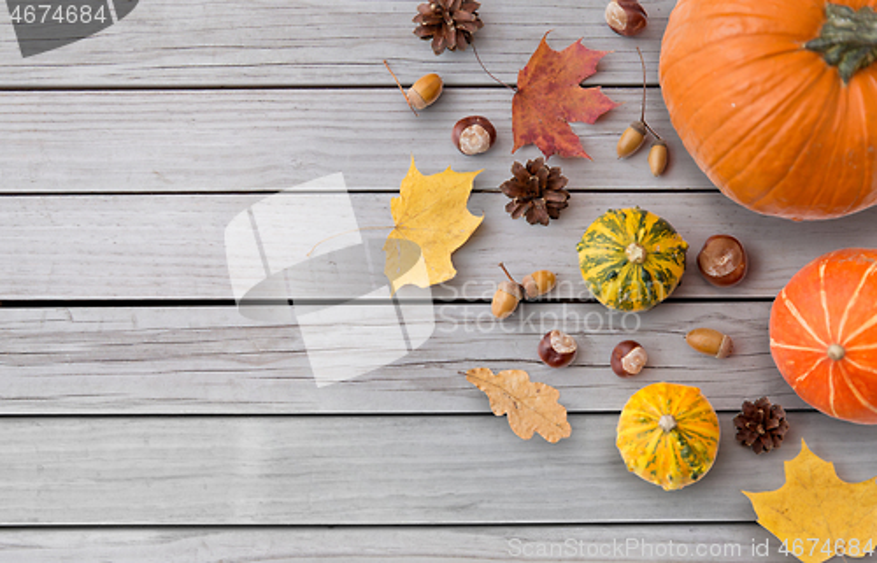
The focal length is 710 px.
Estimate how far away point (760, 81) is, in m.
0.42
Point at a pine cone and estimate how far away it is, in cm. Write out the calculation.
Location: (535, 192)
Edges: (513, 172), (565, 207)
Apparent span = sqrt((565 - 513)^2 + (207 - 172)^2) = 63 px
True span: about 4.4 cm
Depth = focal length * true span / apparent span = 710 * 4.4 / 63 = 49.6 cm
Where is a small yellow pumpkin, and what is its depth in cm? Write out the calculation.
Location: (669, 435)
Edges: (651, 384), (686, 484)
Apparent span = sqrt((686 - 651)^2 + (484 - 384)^2) = 106 px
True span: about 6.8 cm
Depth = focal length * true span / apparent span = 710 * 6.8 / 106 = 45.5 cm
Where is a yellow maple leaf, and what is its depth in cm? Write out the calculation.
Location: (428, 227)
Edges: (395, 292), (449, 169)
Apparent span = sqrt((449 - 395)^2 + (292 - 169)^2) = 134 px
True span: about 9.4 cm
Depth = focal length * true span / apparent span = 710 * 9.4 / 134 = 49.8 cm
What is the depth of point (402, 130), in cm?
51.5
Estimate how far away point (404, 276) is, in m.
0.50
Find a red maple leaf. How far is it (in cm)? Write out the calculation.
Location: (556, 99)
Edges: (541, 149), (579, 39)
Apparent span = sqrt((579 - 541)^2 + (149 - 39)^2) = 116 px
True span: about 8.3 cm
Depth = focal length * true span / apparent span = 710 * 8.3 / 116 = 50.8 cm
